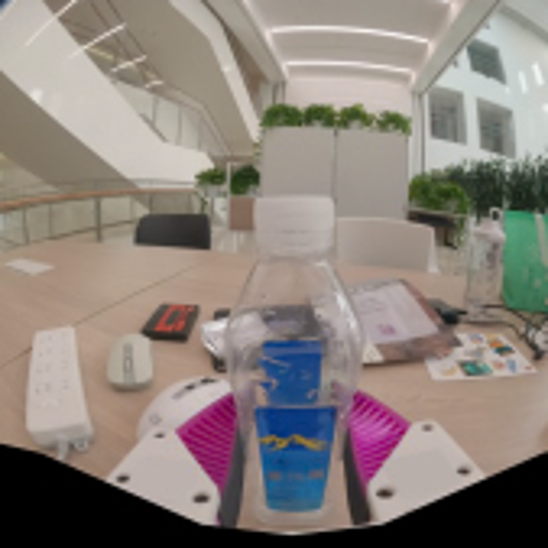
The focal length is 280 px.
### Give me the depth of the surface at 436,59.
I'd estimate 432.9 cm.

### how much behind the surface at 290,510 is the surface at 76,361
Around 15.0 cm, I think.

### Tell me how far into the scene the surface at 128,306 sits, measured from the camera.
Maybe 52.6 cm.

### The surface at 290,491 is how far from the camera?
It's 11.1 cm away.

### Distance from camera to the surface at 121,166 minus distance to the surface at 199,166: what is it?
I'd say -220.9 cm.

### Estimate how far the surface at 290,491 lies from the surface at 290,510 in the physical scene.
I get 2.8 cm.

